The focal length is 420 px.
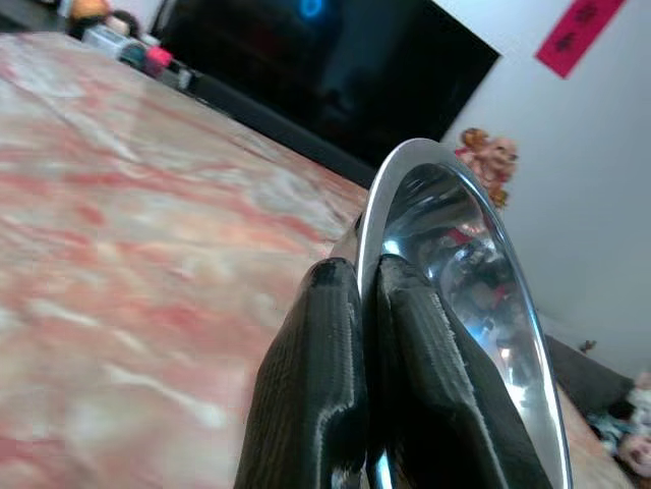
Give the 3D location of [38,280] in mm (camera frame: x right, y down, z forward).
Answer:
(-180, 22, 255)

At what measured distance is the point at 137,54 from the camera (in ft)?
4.06

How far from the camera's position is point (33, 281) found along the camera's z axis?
25.3 cm

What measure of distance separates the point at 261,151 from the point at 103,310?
1.745ft

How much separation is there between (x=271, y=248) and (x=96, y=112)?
27.8cm

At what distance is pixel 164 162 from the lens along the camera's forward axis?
0.49 m

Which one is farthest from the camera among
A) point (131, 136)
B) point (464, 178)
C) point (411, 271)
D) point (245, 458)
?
point (131, 136)

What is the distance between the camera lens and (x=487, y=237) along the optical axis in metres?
0.20

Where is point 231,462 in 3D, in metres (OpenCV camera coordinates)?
(-0.053, 0.119, 0.227)

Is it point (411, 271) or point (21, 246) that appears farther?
point (21, 246)

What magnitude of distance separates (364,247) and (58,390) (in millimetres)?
199

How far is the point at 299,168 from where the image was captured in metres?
0.79

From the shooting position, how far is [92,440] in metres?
0.20

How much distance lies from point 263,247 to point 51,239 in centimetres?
20.5

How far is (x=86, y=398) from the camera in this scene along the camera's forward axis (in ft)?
0.70

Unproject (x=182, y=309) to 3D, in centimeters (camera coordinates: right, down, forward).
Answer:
(-10.7, 4.7, 30.4)

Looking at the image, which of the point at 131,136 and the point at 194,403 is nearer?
the point at 194,403

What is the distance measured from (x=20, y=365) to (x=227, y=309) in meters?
0.14

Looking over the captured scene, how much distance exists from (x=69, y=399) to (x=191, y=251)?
17.8 centimetres

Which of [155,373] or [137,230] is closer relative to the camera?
[155,373]

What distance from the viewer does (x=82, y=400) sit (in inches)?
8.29

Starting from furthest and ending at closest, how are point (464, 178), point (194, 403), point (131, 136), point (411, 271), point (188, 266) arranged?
point (131, 136)
point (188, 266)
point (194, 403)
point (464, 178)
point (411, 271)

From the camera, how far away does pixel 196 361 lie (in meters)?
0.27
